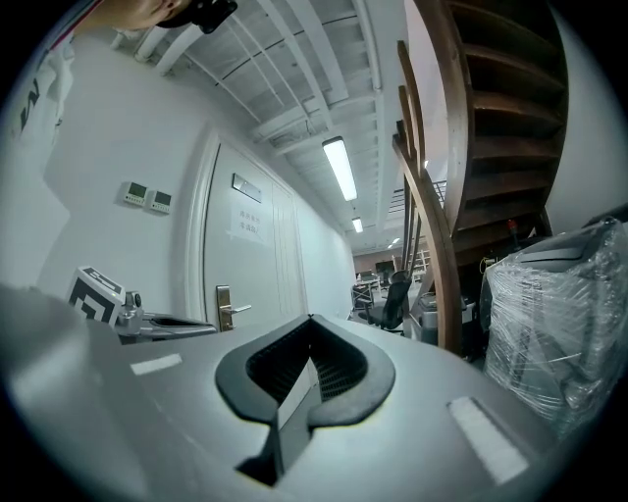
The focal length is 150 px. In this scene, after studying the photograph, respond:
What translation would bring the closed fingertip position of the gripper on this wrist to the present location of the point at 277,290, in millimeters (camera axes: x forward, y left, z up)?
(933, 258, -271)

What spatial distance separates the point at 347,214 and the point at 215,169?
280.8 cm

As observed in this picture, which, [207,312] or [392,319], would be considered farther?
[392,319]

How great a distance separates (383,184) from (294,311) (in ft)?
6.226

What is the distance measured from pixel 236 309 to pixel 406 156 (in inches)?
62.65

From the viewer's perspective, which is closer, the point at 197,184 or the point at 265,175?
the point at 197,184

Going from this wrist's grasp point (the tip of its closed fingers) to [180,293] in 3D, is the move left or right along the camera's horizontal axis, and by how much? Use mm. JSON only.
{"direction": "left", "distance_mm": 514}

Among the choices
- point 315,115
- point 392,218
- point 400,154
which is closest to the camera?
point 315,115

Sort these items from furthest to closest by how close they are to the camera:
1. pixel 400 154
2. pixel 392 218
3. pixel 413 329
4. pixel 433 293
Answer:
pixel 392 218 → pixel 413 329 → pixel 433 293 → pixel 400 154

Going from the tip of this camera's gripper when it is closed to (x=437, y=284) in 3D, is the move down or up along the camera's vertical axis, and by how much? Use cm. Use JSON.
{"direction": "down", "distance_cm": 22.5}

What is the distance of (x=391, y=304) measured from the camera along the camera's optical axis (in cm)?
157.7

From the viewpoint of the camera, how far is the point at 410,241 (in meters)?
1.611

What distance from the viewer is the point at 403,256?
2.002 meters

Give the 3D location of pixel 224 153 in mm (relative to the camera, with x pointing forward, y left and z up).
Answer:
(752, 555, 579)

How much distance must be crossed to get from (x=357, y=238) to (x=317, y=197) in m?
1.991

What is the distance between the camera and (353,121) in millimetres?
1104

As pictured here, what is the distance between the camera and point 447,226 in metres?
0.812

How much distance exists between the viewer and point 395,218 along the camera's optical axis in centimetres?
335.1

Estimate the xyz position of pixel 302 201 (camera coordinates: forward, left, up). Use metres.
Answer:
(1.759, 0.132, 0.547)

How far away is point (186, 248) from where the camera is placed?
512 millimetres

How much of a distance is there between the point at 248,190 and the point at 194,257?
1.897 feet

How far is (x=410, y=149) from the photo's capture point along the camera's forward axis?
0.925 m

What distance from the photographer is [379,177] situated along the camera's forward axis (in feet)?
6.086

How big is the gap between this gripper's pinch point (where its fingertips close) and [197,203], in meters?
0.766

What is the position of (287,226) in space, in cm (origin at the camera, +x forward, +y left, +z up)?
(133.7, 23.4, 17.7)

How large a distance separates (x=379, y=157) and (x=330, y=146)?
2.604ft

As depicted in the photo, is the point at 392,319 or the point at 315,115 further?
the point at 392,319
